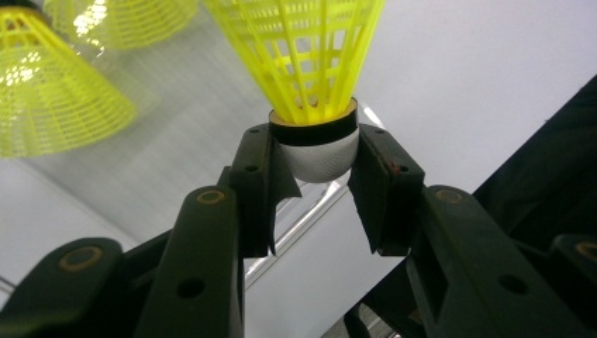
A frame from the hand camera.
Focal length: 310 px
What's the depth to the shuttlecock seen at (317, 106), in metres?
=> It's 0.086 metres away.
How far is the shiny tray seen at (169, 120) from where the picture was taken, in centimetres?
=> The camera is 18.9 centimetres from the shiny tray seen at (169, 120).
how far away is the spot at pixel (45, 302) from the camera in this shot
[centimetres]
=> The spot at pixel (45, 302) sits about 4.7 centimetres away.
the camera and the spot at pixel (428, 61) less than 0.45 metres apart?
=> yes
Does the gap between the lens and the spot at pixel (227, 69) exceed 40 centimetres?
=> no
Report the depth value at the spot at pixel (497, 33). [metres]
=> About 0.217 metres from the camera.
